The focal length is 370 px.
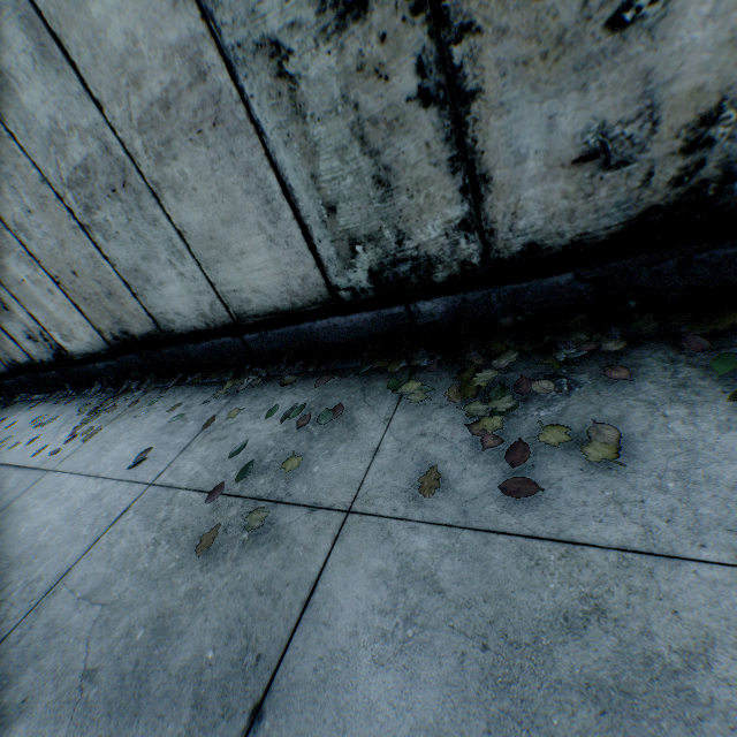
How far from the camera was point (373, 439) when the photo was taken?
2.30 metres

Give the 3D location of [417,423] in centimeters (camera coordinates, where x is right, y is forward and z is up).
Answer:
(30, 227, -34)

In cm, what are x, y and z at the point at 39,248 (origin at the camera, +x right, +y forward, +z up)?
(-367, 411, 134)

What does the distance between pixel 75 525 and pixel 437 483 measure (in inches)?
110

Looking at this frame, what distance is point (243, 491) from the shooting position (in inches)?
93.2

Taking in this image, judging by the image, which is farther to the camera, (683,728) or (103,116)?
(103,116)

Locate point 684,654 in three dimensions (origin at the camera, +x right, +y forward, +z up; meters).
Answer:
(0.90, 1.04, -0.81)

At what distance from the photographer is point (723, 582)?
1.14 metres

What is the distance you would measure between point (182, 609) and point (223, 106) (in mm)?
2949

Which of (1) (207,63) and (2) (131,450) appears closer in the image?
(1) (207,63)

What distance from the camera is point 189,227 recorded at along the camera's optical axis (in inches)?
123

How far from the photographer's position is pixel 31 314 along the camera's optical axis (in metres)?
5.14

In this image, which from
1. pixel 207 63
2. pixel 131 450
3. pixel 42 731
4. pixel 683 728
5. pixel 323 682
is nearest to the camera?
pixel 683 728

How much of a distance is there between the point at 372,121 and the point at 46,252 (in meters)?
4.12

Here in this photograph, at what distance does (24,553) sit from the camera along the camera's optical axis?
2.73 meters

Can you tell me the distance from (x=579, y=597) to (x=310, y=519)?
1.25 meters

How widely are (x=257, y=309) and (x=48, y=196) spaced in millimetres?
2317

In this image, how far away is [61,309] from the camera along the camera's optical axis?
15.6 feet

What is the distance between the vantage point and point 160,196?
304 centimetres

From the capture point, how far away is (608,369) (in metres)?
1.99

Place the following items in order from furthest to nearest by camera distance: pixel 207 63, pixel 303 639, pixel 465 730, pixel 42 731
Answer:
pixel 207 63 > pixel 42 731 > pixel 303 639 > pixel 465 730

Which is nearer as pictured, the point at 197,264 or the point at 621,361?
the point at 621,361

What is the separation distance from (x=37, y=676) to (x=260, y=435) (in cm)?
163
